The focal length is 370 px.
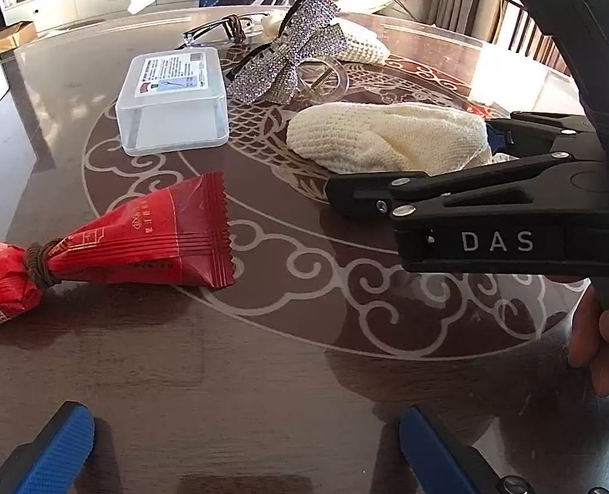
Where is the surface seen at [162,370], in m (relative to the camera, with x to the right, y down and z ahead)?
(-0.051, 0.044, 0.121)

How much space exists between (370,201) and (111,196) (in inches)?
5.17

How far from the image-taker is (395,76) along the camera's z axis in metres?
0.33

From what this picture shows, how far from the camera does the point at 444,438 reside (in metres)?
0.09

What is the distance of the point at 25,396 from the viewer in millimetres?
103

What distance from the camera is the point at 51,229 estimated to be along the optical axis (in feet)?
0.52

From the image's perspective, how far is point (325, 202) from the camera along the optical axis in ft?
0.62

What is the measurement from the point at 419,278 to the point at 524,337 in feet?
0.20

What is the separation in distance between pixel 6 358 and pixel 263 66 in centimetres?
22.5

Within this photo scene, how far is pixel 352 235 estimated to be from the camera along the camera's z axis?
0.577ft

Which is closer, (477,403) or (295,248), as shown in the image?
(477,403)

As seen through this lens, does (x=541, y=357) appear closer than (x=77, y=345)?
No

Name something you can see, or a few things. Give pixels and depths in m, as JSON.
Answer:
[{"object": "red snack packet", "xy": [110, 252], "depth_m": 0.117}]

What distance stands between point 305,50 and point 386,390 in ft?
0.65

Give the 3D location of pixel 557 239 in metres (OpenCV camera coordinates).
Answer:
(0.072, -0.005, 0.087)

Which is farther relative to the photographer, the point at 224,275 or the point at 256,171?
the point at 256,171

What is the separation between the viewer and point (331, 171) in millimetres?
206

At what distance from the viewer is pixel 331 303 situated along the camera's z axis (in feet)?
0.49
